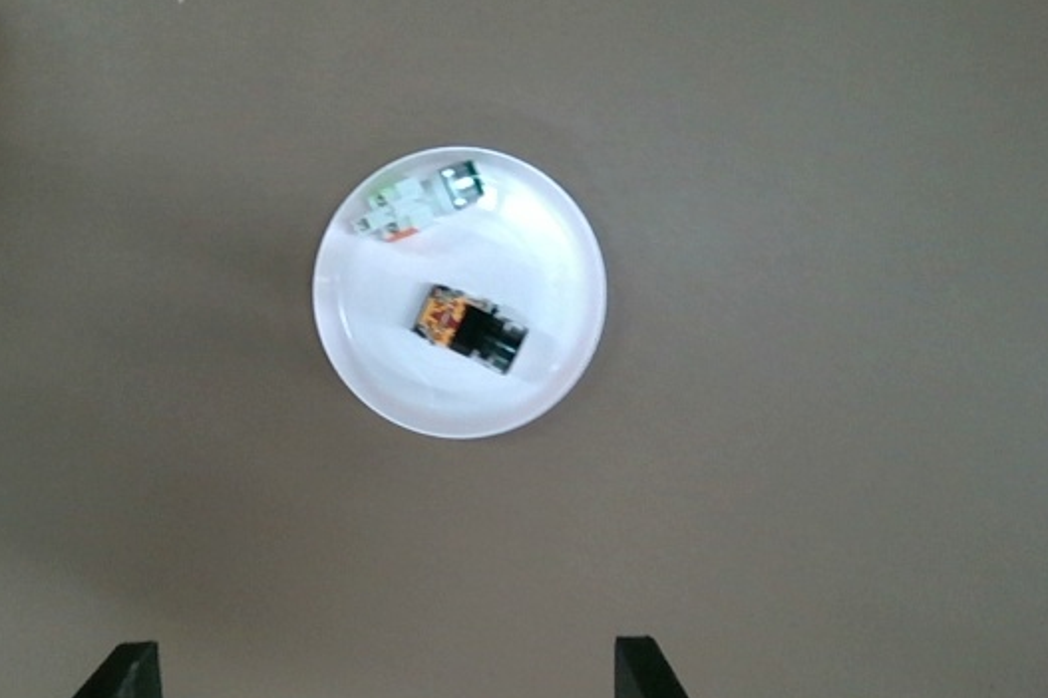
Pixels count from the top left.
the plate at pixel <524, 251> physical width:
19 cm.
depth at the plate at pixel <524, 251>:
49 cm.
